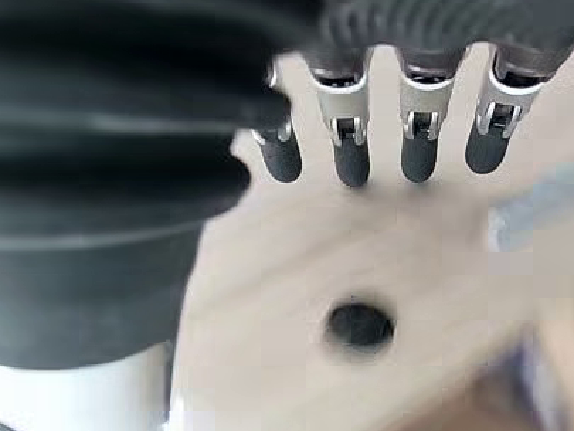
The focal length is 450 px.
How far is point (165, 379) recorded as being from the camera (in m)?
0.116

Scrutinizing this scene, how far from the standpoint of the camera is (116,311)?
0.293 ft

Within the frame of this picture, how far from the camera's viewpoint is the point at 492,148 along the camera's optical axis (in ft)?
0.518

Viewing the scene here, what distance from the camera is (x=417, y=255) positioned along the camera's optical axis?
7.83 inches

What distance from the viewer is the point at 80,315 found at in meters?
0.087

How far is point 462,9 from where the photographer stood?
6.3cm

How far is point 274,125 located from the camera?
6.3 cm

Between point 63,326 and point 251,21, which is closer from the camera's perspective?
point 251,21

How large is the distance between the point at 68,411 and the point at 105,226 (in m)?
0.057

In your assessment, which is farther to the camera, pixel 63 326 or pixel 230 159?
pixel 63 326

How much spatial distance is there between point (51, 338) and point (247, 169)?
2.18 inches

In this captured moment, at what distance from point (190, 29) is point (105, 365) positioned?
0.253 feet

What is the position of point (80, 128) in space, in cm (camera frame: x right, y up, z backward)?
(-3.0, 1.2, -7.0)

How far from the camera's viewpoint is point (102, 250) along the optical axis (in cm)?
8.1

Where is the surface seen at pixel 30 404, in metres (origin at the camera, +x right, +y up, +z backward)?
(-0.057, -0.042, -0.101)

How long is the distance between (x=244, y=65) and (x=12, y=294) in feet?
0.192

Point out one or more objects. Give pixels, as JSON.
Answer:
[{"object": "dark round fitting", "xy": [360, 325]}]
